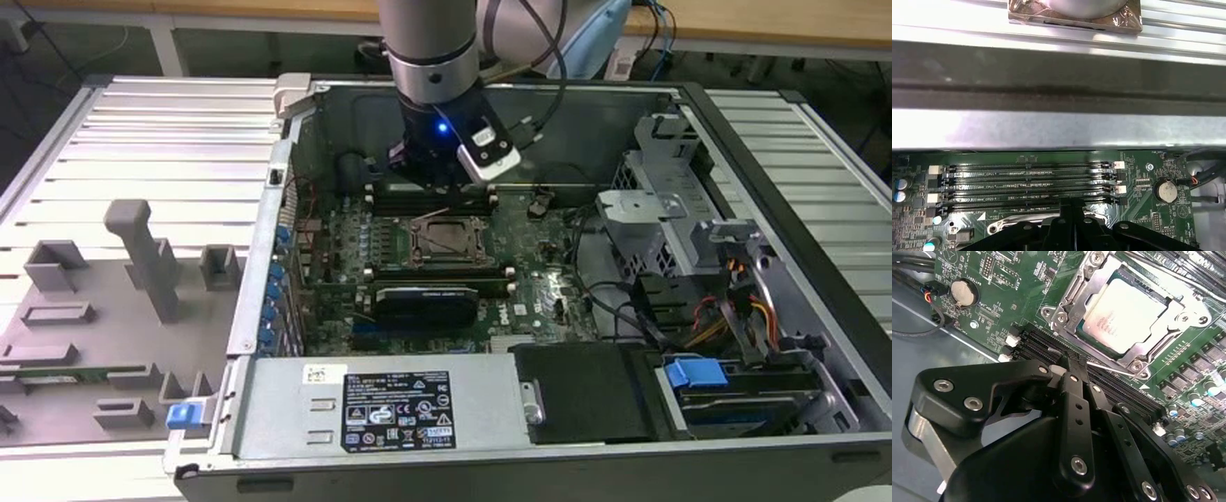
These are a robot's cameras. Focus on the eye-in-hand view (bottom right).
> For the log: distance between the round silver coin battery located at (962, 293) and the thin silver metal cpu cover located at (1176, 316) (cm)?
approx. 16 cm
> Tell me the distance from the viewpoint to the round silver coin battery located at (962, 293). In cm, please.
approx. 16 cm
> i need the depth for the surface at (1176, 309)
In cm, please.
approx. 13 cm
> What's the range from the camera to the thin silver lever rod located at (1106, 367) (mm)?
approx. 176 mm
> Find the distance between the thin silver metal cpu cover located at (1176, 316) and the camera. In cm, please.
approx. 14 cm
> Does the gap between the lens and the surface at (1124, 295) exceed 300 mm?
no
